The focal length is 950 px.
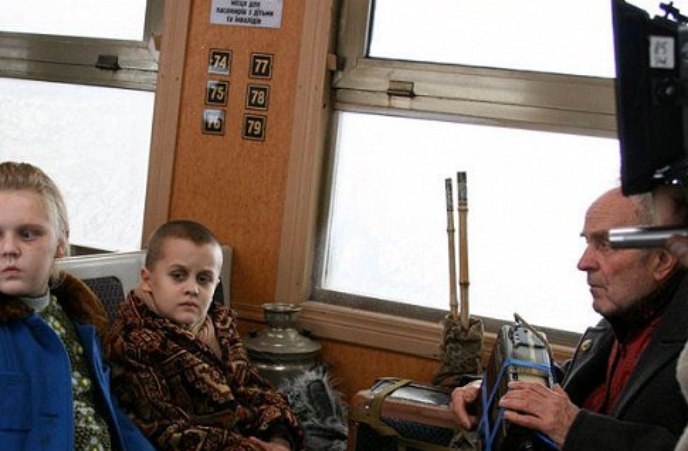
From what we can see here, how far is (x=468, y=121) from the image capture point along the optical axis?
3.14 meters

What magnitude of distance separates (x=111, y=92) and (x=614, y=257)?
92.6 inches

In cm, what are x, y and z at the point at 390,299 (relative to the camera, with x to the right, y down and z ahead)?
(16, 26, 327)

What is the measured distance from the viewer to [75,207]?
3736mm

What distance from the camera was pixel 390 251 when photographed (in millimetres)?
3290

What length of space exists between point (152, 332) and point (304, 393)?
78 centimetres

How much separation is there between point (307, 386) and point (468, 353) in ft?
1.76

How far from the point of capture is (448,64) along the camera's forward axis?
10.3ft

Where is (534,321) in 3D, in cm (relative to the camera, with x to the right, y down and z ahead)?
(62, 31, 310)

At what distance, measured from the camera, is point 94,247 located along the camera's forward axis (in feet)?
12.2

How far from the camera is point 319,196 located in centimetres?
331

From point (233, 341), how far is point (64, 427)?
0.72 m

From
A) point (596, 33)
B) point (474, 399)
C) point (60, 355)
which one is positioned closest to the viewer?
point (60, 355)

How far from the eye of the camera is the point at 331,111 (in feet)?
10.8

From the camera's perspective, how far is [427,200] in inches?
127

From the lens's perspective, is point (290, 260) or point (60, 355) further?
point (290, 260)

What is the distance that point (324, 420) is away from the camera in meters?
2.89

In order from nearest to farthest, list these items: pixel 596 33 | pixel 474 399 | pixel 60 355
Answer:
1. pixel 60 355
2. pixel 474 399
3. pixel 596 33

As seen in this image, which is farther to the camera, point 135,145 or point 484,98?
point 135,145

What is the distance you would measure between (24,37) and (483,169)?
6.26ft

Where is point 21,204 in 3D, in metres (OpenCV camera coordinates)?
(-0.65, -0.04, 1.91)

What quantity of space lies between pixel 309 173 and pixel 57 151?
3.83ft

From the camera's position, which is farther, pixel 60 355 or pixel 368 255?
pixel 368 255
